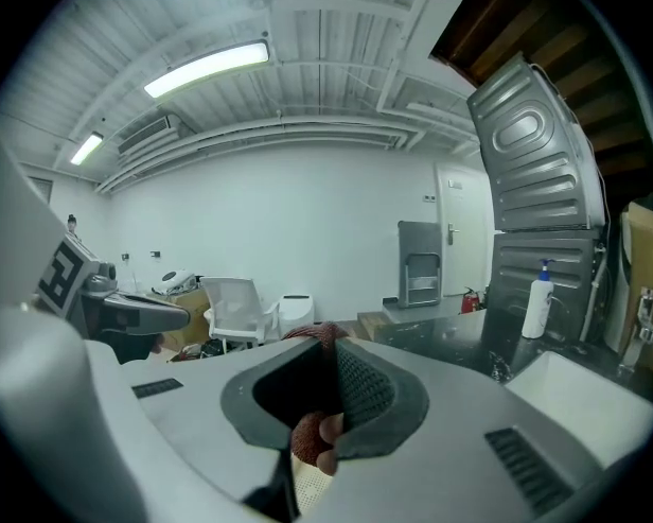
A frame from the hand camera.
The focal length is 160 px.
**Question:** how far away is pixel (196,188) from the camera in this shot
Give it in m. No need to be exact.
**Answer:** 1.91m.

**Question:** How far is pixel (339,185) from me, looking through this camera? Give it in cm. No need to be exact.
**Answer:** 197cm.

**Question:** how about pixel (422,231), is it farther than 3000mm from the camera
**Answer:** No.

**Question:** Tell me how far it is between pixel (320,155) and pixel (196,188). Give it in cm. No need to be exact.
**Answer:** 191cm.

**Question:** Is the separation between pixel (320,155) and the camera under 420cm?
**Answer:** Yes.

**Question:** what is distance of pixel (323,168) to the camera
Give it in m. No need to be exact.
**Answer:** 1.95m.

